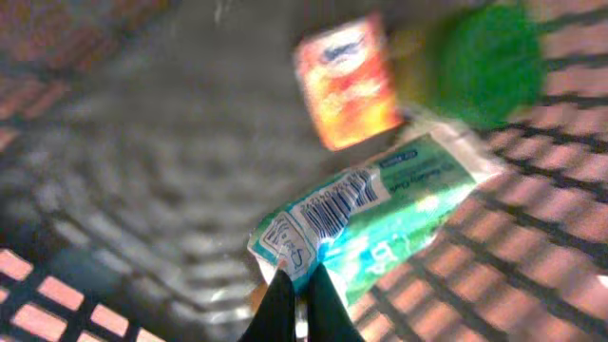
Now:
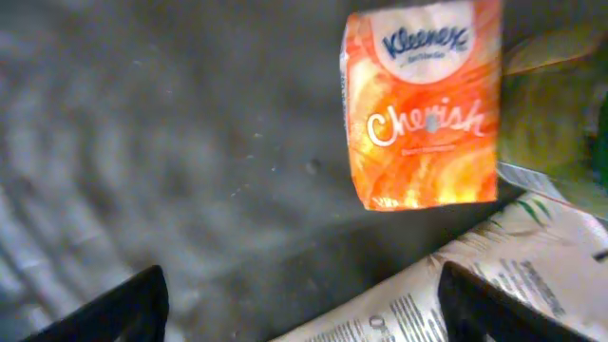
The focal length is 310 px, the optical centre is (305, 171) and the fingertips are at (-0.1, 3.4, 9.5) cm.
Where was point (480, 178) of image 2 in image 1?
[383, 116]
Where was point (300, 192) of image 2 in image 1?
[292, 152]
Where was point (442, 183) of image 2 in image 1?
[367, 124]
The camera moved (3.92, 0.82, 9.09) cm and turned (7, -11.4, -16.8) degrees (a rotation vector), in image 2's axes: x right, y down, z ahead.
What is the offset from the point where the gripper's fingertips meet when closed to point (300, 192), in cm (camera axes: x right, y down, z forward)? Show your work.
In image 1: (292, 152)
Lens distortion: small
With the camera's turn undone = (292, 152) rotated by (-7, 11.4, 16.8) degrees = (354, 196)
Parallax in x = 354 - 300 = 54 px
Pixels from centre = 354 - 305 = 49 px
Depth = (focal length · move right - pixels from centre · move ahead) / parallax = (310 · 3.92 - 49 · 9.09) / 54 = (1215.2 - 445.41) / 54 = 769.79 / 54 = 14.3 cm
Right of the camera = (x - centre x) · depth / focal length = (300 - 305) · 14.3 / 310 = -0.2 cm
Down from the camera = (y - centre y) · depth / focal length = (192 - 171) · 14.3 / 310 = 1.0 cm
From the fingertips = (right, down, depth) - fingertips = (-0.2, 1.0, 14.3) - (-0.1, 3.4, 9.5) = (-0.1, -2.4, 4.8) cm
Between the fingers? no
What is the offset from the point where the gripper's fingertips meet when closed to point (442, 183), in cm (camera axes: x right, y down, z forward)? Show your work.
In image 1: (367, 124)
Lens distortion: small
With the camera's turn undone = (367, 124) rotated by (-7, 11.4, 16.8) degrees = (439, 190)
Parallax in y = 190 - 183 = 7 px, too small to triangulate
Depth ≈ 11.2 cm
Right of the camera = (x - centre x) · depth / focal length = (442 - 305) · 11.2 / 310 = 4.9 cm
Down from the camera = (y - centre y) · depth / focal length = (183 - 171) · 11.2 / 310 = 0.4 cm
From the fingertips = (right, down, depth) - fingertips = (4.9, 0.4, 11.2) - (-0.1, 3.4, 9.5) = (5.0, -3.0, 1.7) cm
Between the fingers? no
